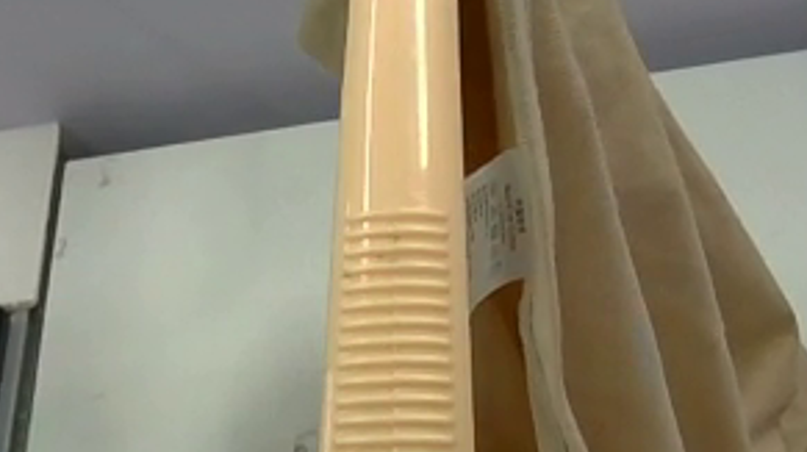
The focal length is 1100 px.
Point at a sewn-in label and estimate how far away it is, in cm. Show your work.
Position in the image: (495, 187)
Edges: (497, 156), (497, 287)
Apparent span = 287 - 156 = 131 px
Physical span: about 2.0 cm
Distance from the camera = focal length * physical span / apparent span = 1100 * 2.0 / 131 = 16.8 cm
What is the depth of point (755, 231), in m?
0.618
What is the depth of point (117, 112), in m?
0.745
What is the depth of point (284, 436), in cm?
54.0
